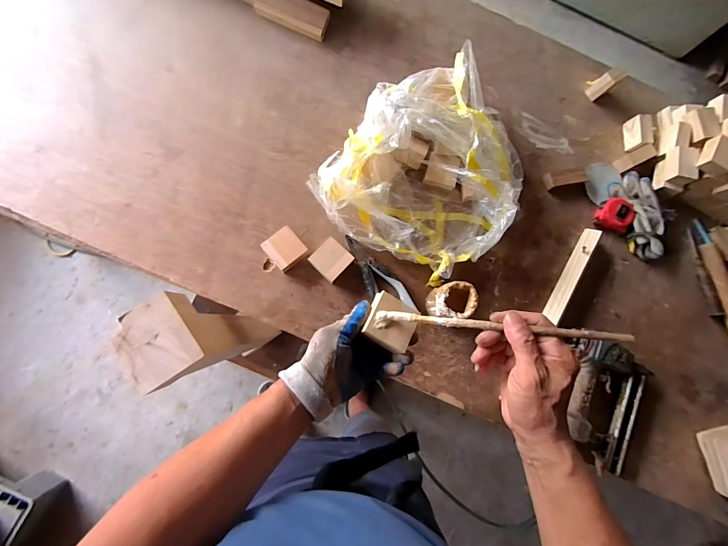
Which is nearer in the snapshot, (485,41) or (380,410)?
(485,41)

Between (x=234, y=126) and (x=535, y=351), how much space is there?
63.9 cm

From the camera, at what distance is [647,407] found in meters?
0.63

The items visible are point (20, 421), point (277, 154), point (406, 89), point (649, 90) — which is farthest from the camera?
point (20, 421)

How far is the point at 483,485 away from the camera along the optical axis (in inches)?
49.70

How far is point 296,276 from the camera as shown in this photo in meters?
0.61

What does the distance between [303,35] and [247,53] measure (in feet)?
0.39

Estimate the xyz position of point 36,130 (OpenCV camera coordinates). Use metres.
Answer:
(-0.597, -0.259, 0.606)

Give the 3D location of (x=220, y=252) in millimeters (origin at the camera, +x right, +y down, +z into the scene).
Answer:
(-260, -36, 603)

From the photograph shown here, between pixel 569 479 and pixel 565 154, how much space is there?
2.108 feet

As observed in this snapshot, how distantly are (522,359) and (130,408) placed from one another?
1.41m

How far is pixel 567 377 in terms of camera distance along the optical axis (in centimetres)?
33.0

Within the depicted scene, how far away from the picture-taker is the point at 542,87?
721mm

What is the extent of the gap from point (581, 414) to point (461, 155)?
501 mm

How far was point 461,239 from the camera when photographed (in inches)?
25.19

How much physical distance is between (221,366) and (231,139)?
914mm

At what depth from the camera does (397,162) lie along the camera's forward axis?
629mm

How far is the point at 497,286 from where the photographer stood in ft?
2.15

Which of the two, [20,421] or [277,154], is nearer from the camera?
[277,154]

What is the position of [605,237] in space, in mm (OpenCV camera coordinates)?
(492, -72, 675)

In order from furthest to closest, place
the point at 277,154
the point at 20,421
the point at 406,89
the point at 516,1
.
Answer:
the point at 516,1
the point at 20,421
the point at 277,154
the point at 406,89

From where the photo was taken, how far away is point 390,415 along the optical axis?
1.21m
